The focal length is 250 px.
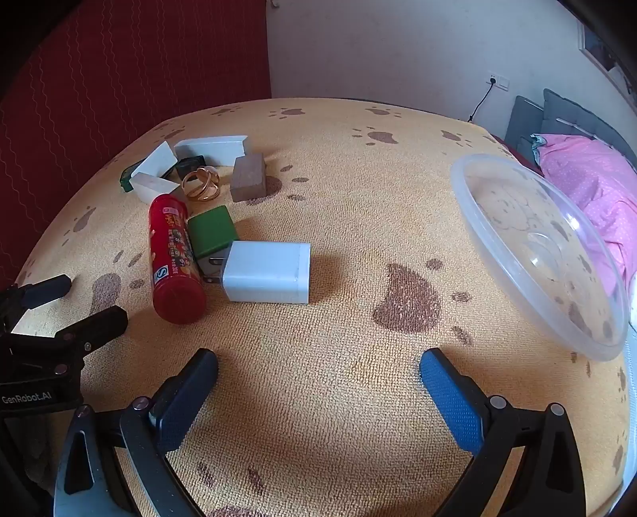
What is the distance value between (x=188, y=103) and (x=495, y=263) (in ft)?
2.752

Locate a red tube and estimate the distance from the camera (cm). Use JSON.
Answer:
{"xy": [172, 262], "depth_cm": 10.3}

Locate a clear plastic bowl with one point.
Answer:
[537, 247]

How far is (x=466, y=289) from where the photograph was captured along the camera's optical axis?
0.133m

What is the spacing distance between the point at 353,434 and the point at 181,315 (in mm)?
100

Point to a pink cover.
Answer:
(593, 186)

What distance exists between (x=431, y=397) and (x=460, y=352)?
0.033 metres

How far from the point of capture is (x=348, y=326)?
121 mm

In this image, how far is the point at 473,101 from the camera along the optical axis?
97.6 cm

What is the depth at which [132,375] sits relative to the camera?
3.90 inches

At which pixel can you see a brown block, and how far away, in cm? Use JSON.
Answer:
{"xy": [249, 177], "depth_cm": 18.0}

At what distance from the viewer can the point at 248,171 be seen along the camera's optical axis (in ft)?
0.609

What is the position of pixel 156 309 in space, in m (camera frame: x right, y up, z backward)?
(-0.080, -0.014, -0.099)

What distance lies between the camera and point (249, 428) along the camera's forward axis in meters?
0.091

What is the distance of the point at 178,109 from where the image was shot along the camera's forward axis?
0.490 m

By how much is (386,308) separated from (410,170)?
160 millimetres

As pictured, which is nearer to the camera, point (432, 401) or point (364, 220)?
point (432, 401)

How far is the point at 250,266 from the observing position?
0.116 m

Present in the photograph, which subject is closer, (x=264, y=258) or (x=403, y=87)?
(x=264, y=258)

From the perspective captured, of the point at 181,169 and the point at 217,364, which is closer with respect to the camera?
the point at 217,364

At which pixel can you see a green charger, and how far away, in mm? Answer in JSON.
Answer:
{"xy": [210, 235], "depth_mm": 134}

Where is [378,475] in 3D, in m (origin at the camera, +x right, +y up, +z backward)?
(0.025, -0.083, -0.078)

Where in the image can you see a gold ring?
(200, 184)
